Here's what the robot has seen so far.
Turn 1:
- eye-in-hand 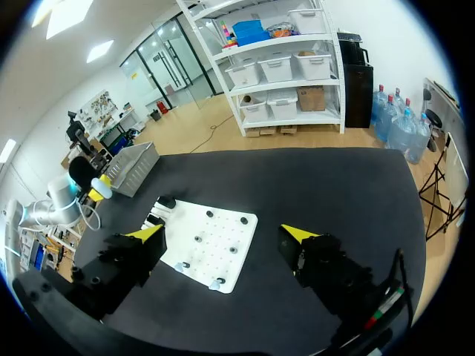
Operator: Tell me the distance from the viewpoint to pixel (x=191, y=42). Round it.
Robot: About 240 cm
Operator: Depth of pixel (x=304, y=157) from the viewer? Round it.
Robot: About 34 cm
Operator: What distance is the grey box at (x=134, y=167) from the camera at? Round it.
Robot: About 51 cm
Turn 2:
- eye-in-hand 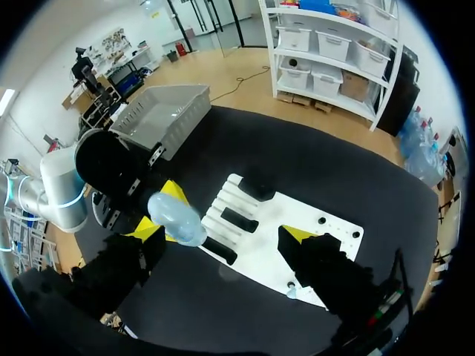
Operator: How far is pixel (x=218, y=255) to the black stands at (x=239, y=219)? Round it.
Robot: About 7 cm
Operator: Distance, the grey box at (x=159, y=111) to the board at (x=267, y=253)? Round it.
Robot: About 57 cm
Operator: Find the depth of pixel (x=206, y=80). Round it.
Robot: About 202 cm
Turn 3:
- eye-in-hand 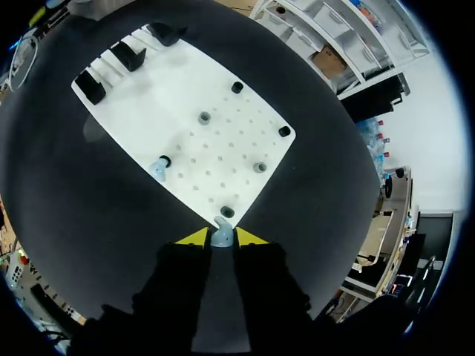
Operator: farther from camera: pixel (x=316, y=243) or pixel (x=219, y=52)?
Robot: Pixel (x=316, y=243)
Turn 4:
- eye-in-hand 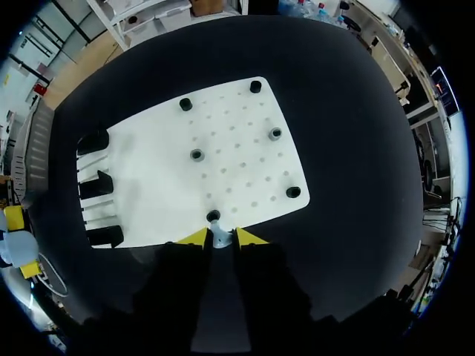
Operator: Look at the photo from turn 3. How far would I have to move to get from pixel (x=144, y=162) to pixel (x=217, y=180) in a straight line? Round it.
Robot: About 8 cm
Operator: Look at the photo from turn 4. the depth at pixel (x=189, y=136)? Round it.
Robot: About 16 cm
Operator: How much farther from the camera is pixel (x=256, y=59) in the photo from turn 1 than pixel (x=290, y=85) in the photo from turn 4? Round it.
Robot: 108 cm
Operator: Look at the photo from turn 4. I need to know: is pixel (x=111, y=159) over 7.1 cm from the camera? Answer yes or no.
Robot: Yes
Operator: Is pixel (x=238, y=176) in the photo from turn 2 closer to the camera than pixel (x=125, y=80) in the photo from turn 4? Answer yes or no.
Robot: No
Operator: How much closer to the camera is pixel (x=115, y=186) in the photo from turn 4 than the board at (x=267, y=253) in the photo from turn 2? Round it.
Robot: 8 cm
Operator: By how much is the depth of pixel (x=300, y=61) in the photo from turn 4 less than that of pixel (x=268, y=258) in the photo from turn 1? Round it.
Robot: 6 cm
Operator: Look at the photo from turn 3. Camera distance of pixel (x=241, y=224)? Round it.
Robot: About 18 cm
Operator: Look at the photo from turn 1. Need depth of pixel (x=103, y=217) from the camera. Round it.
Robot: About 50 cm
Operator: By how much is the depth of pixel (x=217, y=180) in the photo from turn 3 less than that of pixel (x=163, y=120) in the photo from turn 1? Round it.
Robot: 334 cm
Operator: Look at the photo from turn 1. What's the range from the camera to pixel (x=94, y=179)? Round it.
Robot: About 24 cm
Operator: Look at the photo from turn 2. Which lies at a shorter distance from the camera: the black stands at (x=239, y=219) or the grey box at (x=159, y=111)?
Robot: The black stands
